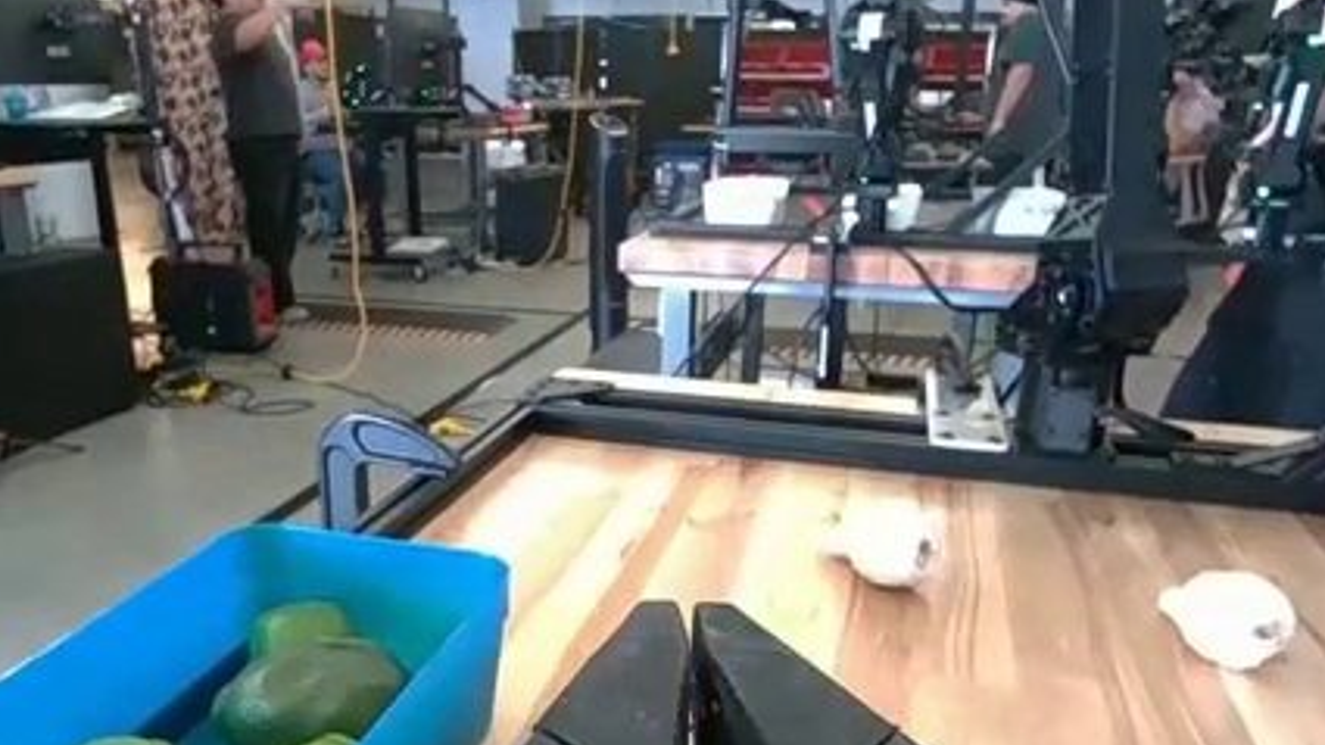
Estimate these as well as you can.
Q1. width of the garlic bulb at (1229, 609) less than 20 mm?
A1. no

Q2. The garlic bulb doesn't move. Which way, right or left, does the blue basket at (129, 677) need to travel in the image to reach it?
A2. right

